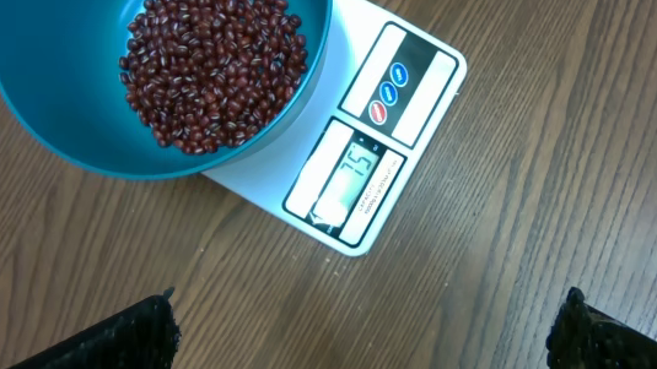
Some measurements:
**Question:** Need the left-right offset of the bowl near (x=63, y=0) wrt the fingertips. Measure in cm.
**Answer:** left: 16.9 centimetres

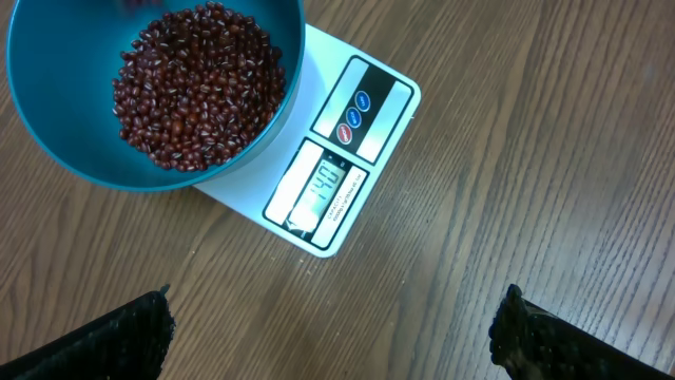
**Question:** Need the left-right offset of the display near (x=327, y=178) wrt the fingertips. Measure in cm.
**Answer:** left: 0.8 centimetres

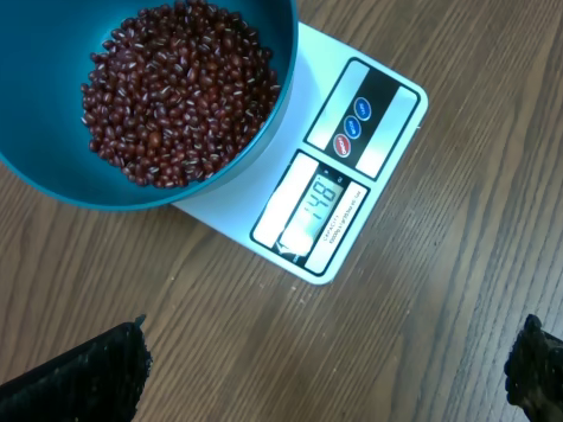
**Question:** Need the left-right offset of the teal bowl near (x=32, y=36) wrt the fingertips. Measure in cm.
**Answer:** left: 17.0 centimetres

